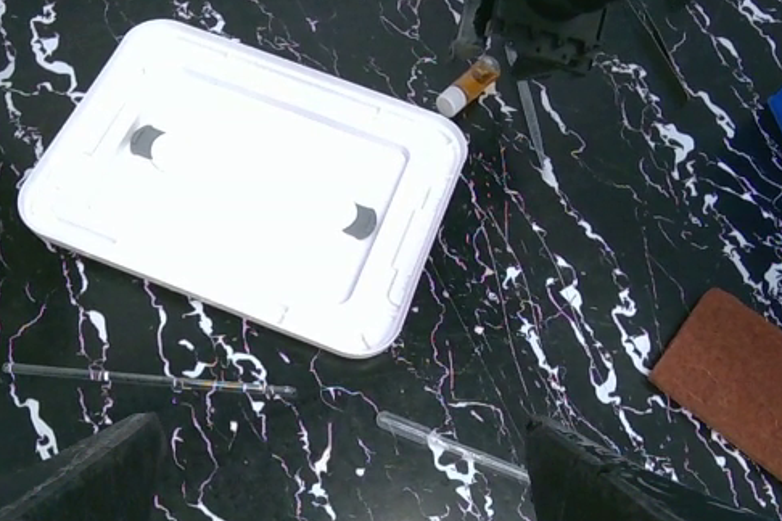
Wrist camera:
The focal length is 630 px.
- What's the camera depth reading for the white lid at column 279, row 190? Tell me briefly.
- Estimated at 19.0 inches.
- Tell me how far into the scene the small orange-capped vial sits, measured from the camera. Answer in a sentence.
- I'd estimate 20.6 inches.
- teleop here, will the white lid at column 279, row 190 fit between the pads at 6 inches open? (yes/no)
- no
